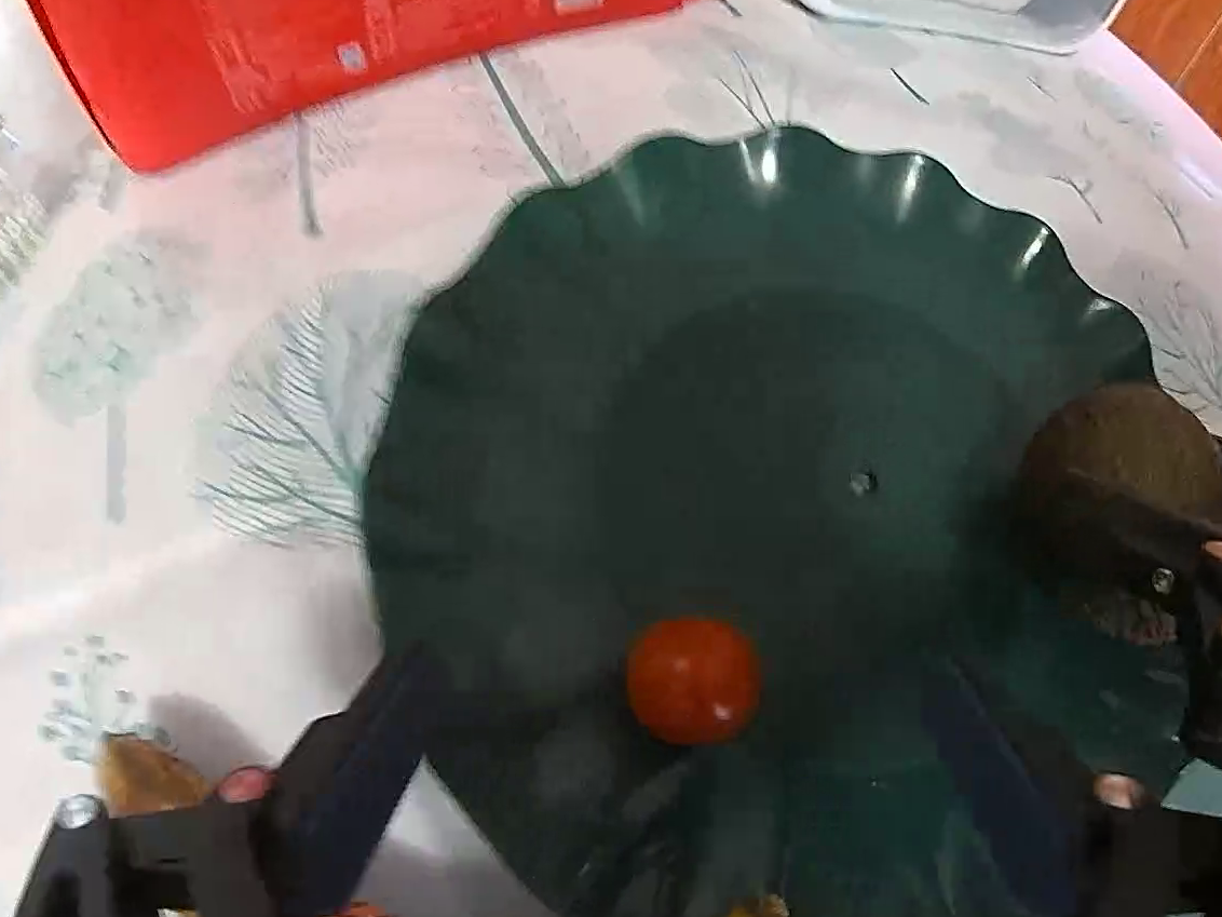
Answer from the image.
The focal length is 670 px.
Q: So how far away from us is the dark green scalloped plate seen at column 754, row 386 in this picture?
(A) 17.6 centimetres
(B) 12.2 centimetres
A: (A) 17.6 centimetres
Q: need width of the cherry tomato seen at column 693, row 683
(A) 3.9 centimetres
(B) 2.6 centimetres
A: (B) 2.6 centimetres
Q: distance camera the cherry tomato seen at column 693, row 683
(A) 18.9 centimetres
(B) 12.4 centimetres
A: (B) 12.4 centimetres
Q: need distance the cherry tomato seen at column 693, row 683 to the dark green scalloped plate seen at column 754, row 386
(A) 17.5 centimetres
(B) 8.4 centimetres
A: (B) 8.4 centimetres
